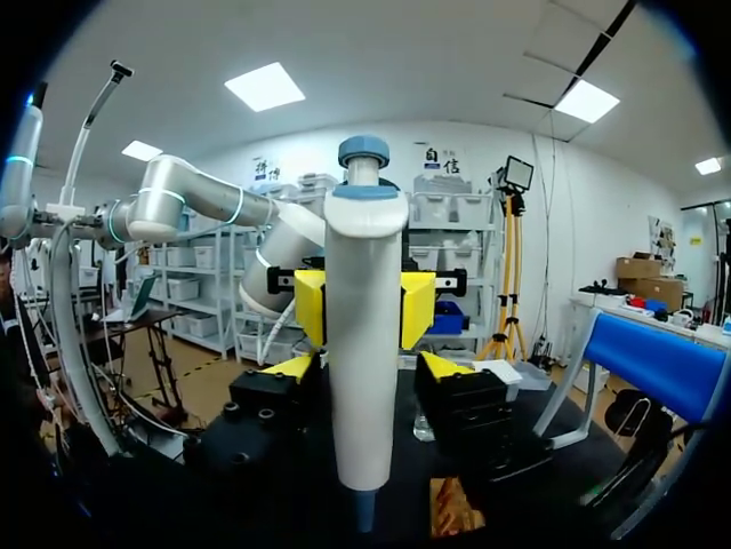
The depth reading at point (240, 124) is 2.2 meters.
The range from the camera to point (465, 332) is 1.7 meters.
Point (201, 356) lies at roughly 2.0 meters from the camera.
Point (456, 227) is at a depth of 1.7 meters.
